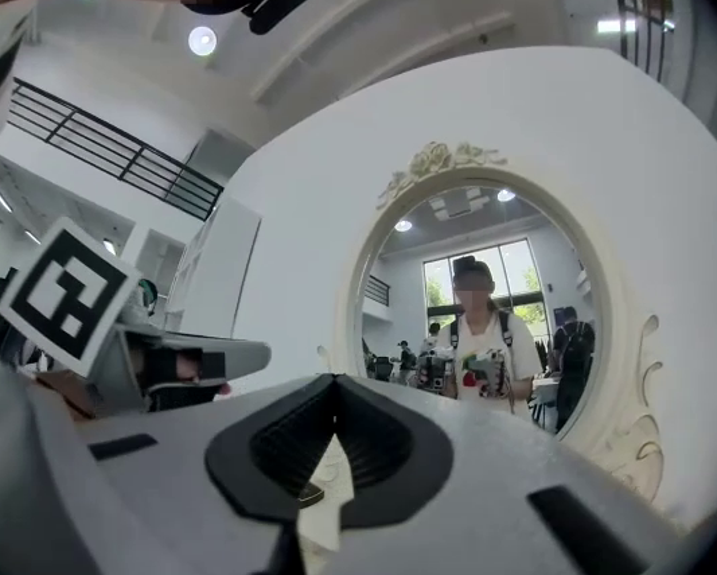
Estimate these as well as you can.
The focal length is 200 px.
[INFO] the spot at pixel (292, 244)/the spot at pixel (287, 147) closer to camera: spot at pixel (292, 244)
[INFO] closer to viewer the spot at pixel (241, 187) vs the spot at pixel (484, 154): spot at pixel (484, 154)
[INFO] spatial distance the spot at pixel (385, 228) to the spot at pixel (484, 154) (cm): 27.4
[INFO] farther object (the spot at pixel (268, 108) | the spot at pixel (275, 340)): spot at pixel (268, 108)
